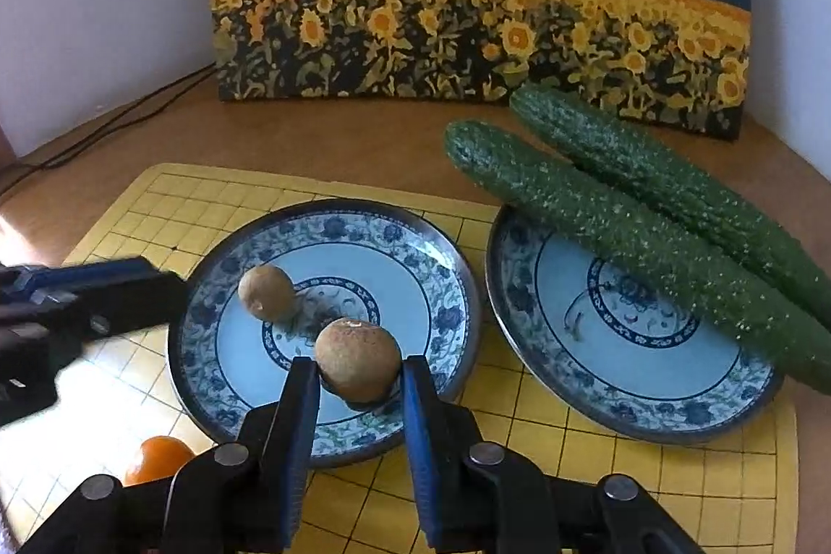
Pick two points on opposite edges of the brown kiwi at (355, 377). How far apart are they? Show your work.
Real size ~ 2.5 cm
Edge pixels: (352, 409), (361, 320)
Apparent size = sqrt((361 - 352)**2 + (409 - 320)**2) = 89 px
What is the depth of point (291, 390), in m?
0.103
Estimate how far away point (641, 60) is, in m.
0.283
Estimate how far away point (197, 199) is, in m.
0.297
